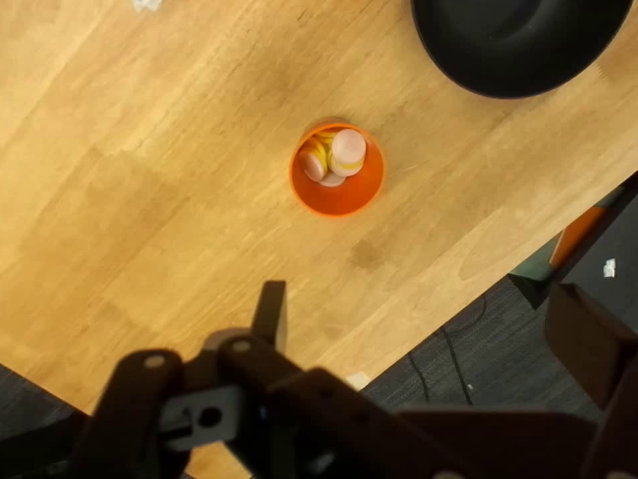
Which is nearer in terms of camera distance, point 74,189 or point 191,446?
point 191,446

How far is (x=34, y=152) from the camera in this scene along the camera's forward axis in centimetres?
45.3

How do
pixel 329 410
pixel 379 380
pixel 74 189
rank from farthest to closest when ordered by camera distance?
1. pixel 379 380
2. pixel 74 189
3. pixel 329 410

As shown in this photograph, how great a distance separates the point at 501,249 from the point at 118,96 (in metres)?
0.406

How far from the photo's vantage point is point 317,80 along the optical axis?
0.439m

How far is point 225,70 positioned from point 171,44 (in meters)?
0.049

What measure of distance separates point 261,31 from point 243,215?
0.171 metres

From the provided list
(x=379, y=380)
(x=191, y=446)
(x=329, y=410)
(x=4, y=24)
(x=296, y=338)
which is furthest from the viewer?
(x=379, y=380)

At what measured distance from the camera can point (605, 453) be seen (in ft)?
0.242

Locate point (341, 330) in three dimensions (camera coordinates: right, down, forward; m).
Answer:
(0.026, 0.104, 0.551)

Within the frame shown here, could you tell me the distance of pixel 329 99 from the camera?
0.446m

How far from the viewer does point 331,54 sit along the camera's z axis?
431 millimetres

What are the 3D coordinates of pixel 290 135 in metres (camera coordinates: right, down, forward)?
(-0.027, -0.098, 0.458)

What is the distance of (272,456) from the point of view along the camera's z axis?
0.323 ft

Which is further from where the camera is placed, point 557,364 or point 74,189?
point 557,364

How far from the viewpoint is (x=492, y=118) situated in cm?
46.0

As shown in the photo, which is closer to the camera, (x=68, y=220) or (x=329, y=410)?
(x=329, y=410)

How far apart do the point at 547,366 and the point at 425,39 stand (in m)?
1.458

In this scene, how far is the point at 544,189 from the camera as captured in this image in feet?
1.617

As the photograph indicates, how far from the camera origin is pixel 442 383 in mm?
1561

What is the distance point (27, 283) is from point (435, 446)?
53.9 centimetres

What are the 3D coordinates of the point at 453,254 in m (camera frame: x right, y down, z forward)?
(0.144, 0.016, 0.518)

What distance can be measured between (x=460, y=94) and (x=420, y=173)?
81mm
